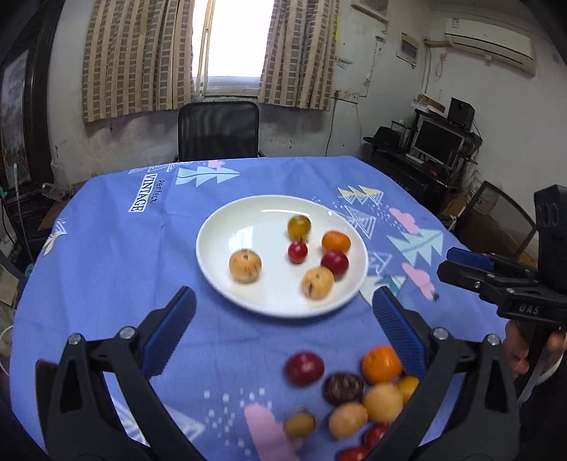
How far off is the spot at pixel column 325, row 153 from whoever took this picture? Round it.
About 156 centimetres

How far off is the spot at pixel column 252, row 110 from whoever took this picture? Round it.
About 103 centimetres

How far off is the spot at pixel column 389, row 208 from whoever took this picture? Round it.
About 50 centimetres

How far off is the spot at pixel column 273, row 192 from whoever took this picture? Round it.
About 49 centimetres

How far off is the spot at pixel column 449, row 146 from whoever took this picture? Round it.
About 123 centimetres

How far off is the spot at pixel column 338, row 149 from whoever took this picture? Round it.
About 157 centimetres

